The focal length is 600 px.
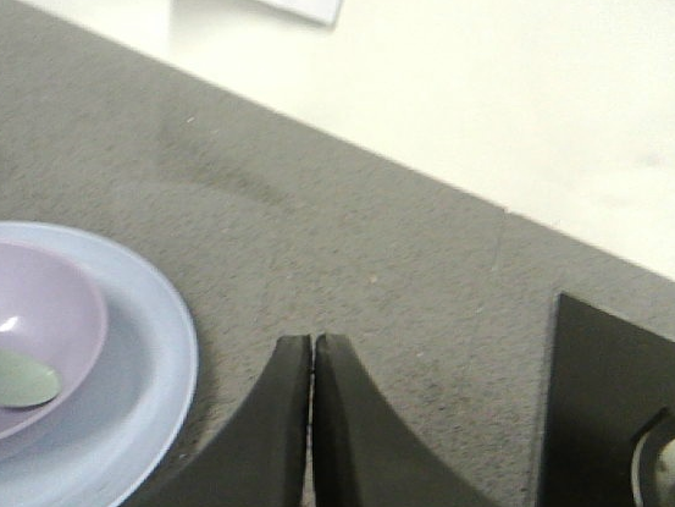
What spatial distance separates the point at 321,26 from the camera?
60.4 centimetres

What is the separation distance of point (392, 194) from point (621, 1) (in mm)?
259

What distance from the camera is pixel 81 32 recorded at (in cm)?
69.4

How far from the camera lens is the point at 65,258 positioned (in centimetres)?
36.6

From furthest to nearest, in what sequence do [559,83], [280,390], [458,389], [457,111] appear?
[457,111]
[559,83]
[458,389]
[280,390]

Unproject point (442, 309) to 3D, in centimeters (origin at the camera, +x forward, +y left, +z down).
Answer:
(50.6, -8.7, 4.7)

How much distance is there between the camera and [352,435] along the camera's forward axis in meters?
0.081

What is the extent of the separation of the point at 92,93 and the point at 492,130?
1.342 ft

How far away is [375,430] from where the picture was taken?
0.082m

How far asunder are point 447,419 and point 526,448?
0.057m

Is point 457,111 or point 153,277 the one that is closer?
point 153,277

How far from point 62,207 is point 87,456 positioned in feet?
0.722

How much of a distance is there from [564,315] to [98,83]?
515 mm

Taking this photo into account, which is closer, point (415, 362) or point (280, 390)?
point (280, 390)

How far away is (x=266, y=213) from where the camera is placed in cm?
53.7

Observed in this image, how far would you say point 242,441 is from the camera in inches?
3.09

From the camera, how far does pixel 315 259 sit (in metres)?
0.508

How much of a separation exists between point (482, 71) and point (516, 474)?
1.187ft

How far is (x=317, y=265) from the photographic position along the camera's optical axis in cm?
50.4

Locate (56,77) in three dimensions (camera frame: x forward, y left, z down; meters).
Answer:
(0.609, 0.291, -0.182)

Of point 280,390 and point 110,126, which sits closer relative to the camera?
point 280,390

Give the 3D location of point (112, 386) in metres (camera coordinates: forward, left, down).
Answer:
(0.364, 0.136, 0.081)

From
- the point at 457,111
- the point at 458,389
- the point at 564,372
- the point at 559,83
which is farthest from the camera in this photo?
the point at 457,111
